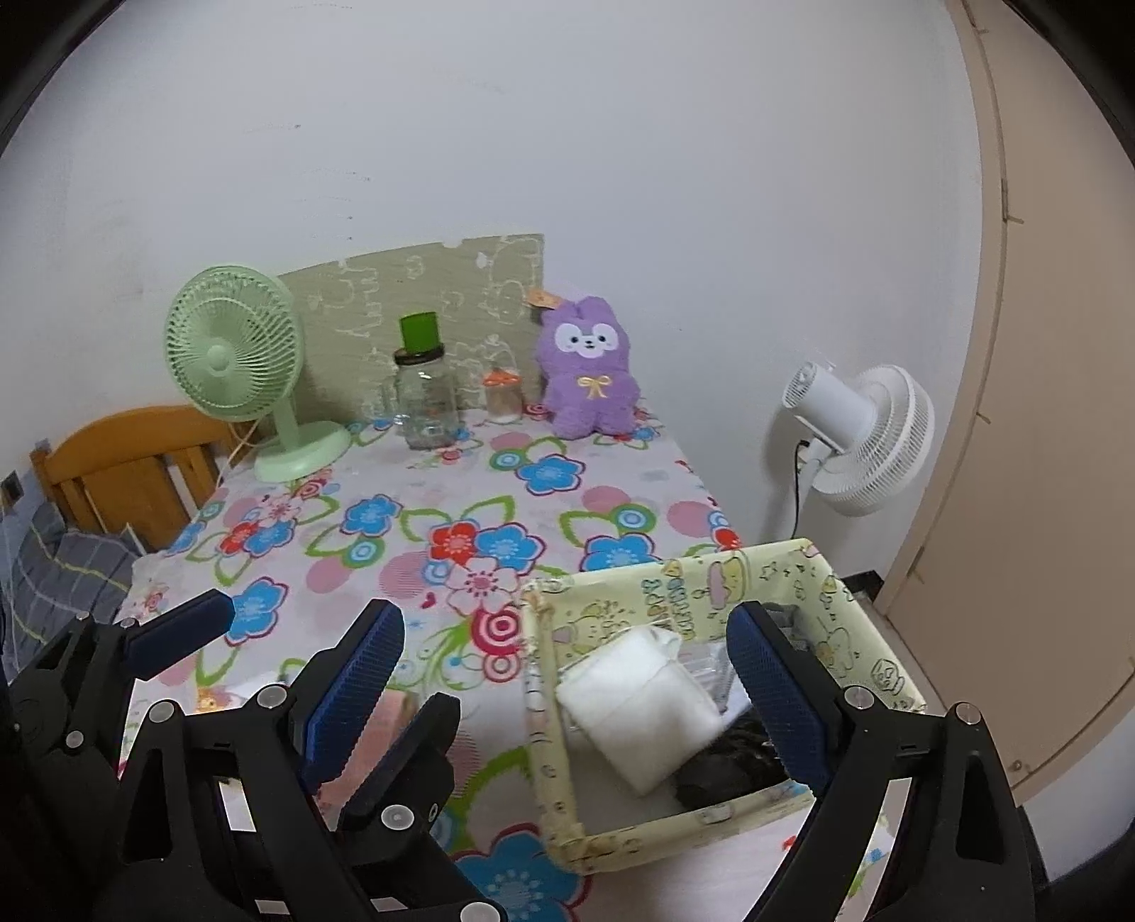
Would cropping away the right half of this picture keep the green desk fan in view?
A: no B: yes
B
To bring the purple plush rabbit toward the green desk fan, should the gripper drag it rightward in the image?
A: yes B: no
B
